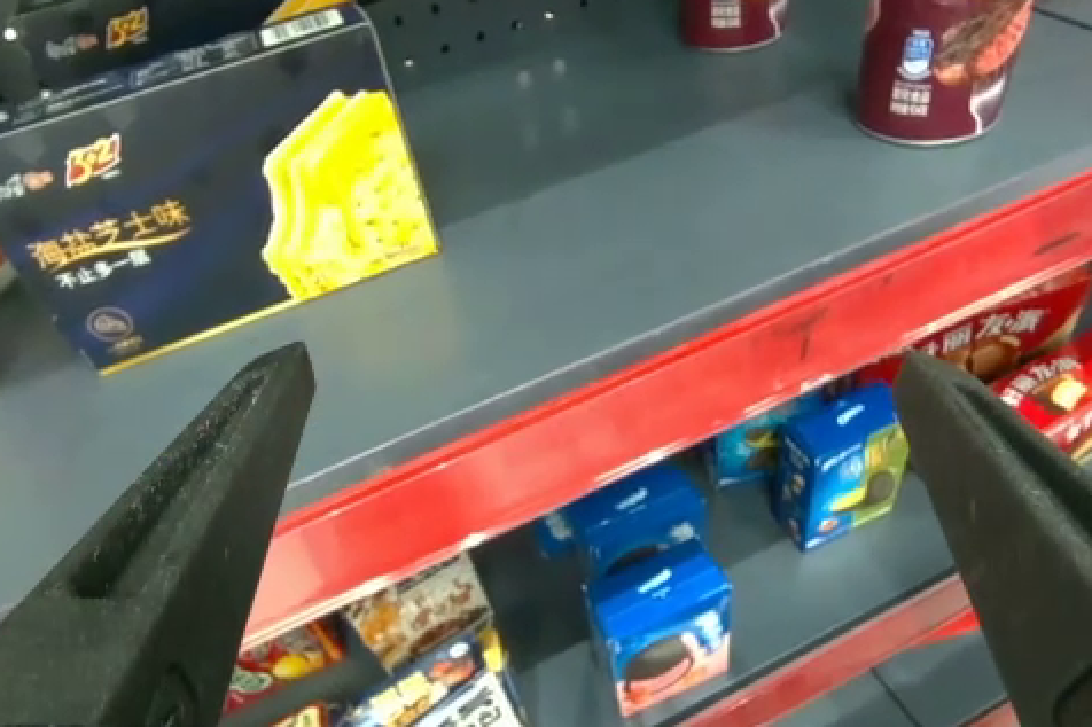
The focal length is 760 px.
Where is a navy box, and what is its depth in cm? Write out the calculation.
Location: (186, 212)
Edges: (4, 255), (405, 128)
Size in pixels = sqrt((405 - 4)^2 + (255 - 128)^2) = 421 px
Physical size ≈ 15.7 cm
Distance = focal length * physical size / size in pixels = 760 * 15.7 / 421 = 28.3 cm
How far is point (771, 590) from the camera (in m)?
0.660
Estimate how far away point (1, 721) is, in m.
0.065
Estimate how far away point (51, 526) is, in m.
0.272
